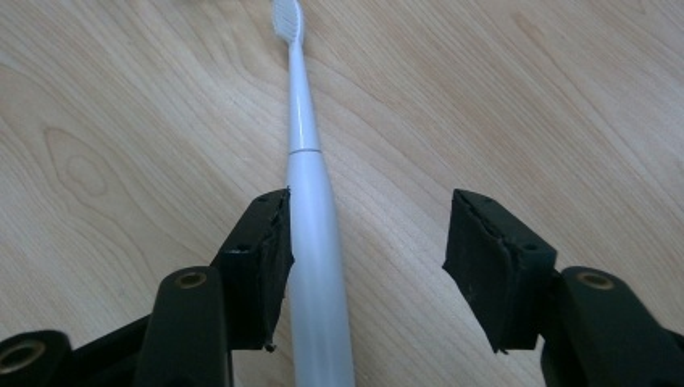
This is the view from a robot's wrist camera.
Input: Can you tell how far the point at 73,137 is from the camera?
Output: 17 centimetres.
Input: From this vantage point, how far off is the point at 517,179?
Output: 18 centimetres.
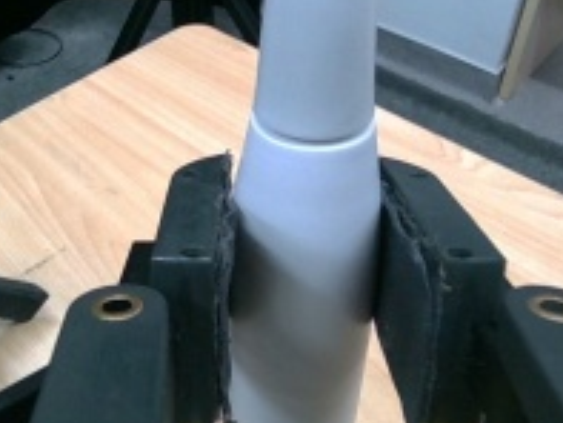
Input: Can you tell how far the point at 201,90 is from the camera?
Output: 52 centimetres.
Input: From this vantage point, how far off is the point at 195,12?
Output: 150 centimetres.
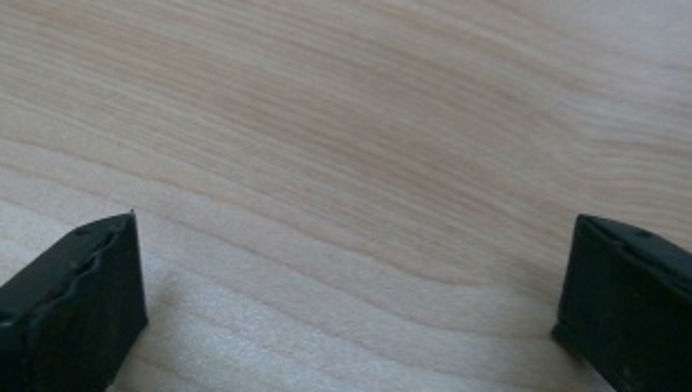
Input: Can you tell how far the point at 14,87 is from the camera?
Output: 12 centimetres.
Input: From this vantage point, how far off is the point at 604,192?
Output: 12 centimetres.
